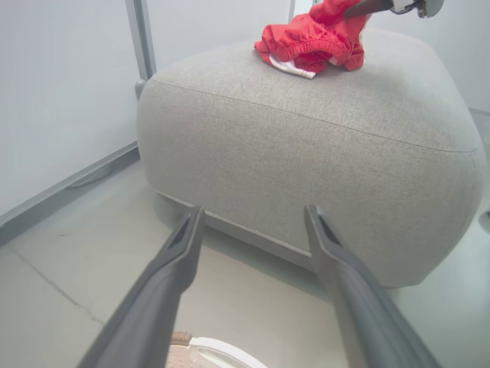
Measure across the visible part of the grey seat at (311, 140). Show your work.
Real size ≈ 52.3 cm
Opposite edges: (139, 98), (483, 183)
Apparent size = √((483 - 139)² + (183 - 98)²) = 354 px
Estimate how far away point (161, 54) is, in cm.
73.0
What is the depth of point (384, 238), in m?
0.330
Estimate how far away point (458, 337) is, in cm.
43.3
